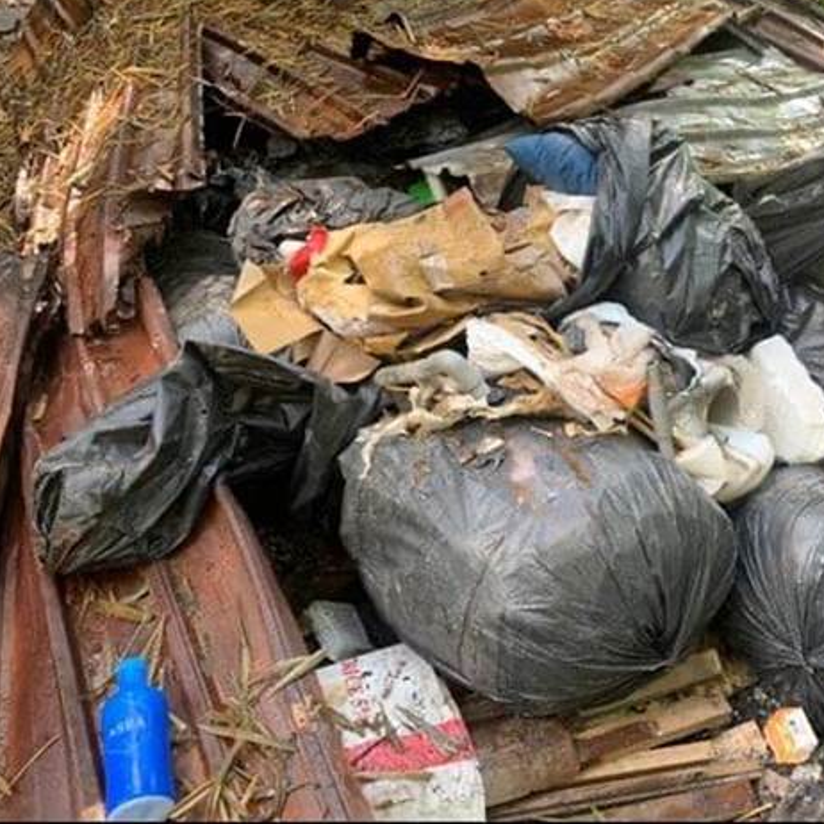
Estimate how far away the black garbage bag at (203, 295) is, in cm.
313.5
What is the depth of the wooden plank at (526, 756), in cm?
231.6
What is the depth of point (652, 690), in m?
2.475
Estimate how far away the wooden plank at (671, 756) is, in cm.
238.9
